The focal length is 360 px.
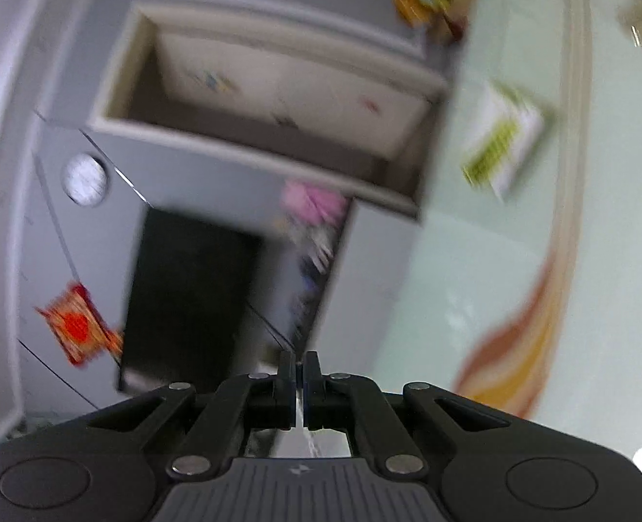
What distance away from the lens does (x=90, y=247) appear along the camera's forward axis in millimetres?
2046

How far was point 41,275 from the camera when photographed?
2019mm

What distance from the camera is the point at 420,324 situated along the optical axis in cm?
57.9

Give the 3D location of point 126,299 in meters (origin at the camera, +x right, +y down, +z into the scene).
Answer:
(-1.207, 0.236, 2.020)

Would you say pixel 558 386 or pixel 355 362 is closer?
pixel 558 386

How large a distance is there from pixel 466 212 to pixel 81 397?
2844 mm

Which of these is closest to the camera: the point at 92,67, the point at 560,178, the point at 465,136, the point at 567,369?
the point at 567,369

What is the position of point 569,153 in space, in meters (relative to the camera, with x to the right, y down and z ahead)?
(0.274, -0.119, 0.317)

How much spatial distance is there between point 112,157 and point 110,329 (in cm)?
114.9

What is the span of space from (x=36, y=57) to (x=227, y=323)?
7.124ft

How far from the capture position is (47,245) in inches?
78.72

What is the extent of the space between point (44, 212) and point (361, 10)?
8.612 feet

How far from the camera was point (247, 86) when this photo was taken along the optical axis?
8.272 ft

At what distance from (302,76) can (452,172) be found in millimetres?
2135

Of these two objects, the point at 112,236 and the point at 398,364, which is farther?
the point at 112,236

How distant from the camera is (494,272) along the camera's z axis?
0.421 metres

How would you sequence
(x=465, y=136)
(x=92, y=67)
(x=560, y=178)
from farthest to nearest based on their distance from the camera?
(x=92, y=67), (x=465, y=136), (x=560, y=178)

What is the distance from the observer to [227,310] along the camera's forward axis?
210.7 cm

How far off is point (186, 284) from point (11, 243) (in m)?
1.426

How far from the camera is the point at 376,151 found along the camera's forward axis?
2889mm

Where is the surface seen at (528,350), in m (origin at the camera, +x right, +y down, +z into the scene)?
(0.212, 0.088, 0.317)

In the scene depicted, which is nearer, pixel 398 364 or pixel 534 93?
pixel 534 93

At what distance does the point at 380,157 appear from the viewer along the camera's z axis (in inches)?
115.28
